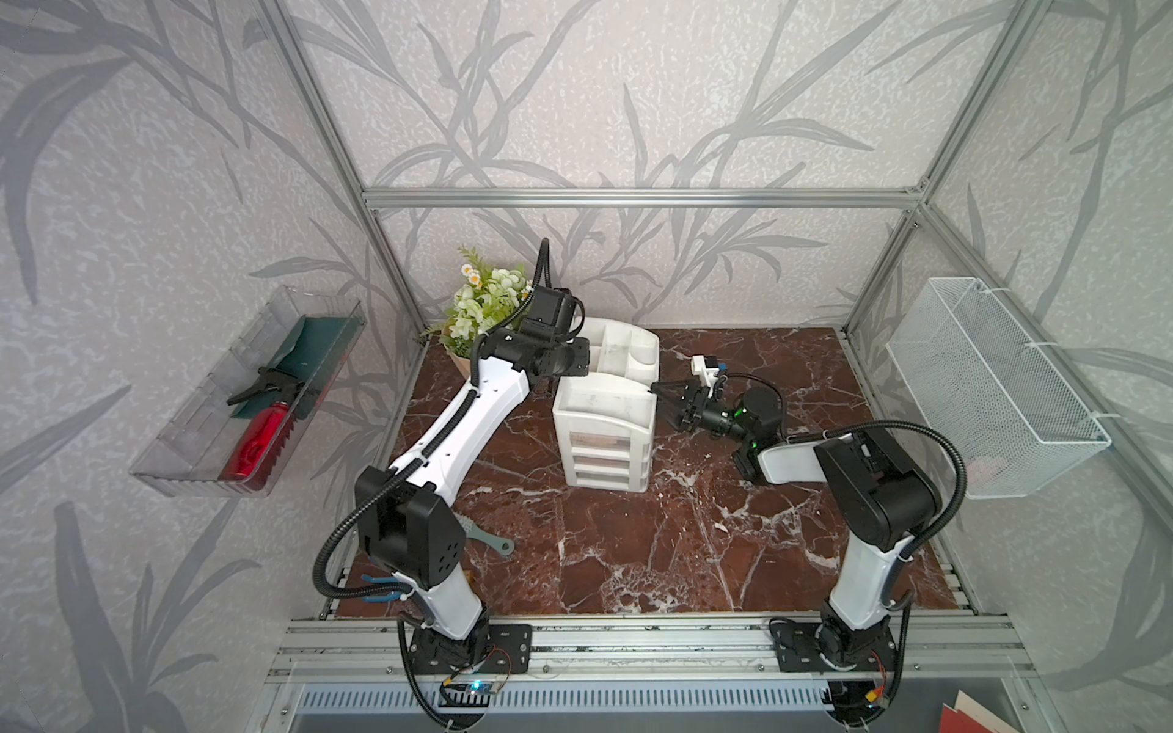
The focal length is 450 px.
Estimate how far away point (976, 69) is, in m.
0.796
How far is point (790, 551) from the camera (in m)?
0.860
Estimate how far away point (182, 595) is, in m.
0.595
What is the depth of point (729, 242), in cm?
107.8
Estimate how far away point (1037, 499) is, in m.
0.723
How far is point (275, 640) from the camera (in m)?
0.752
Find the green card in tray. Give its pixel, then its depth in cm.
(317, 344), 77.7 cm
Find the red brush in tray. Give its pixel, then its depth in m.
(253, 461), 0.566 m
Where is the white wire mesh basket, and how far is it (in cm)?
(1018, 410), 61.8 cm
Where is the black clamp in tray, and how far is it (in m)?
(287, 385), 0.666 m
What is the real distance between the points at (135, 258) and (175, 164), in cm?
14.0
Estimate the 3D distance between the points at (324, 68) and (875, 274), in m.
1.233
